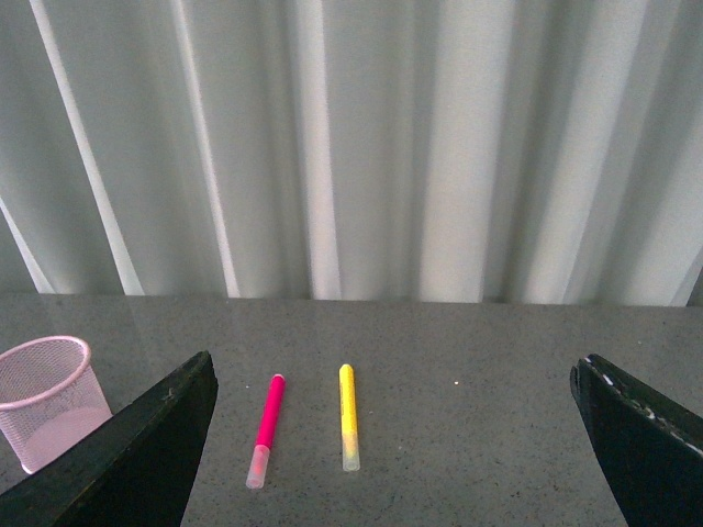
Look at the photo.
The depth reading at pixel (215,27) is 48.7 centimeters.
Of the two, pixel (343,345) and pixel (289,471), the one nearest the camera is pixel (289,471).
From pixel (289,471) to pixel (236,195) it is 35.3 centimeters.
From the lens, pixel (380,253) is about 64.5 centimeters away.
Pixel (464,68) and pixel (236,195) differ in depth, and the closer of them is pixel (464,68).
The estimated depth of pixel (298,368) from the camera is 52.6 centimeters.
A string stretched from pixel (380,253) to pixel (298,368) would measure 21.4 centimeters.
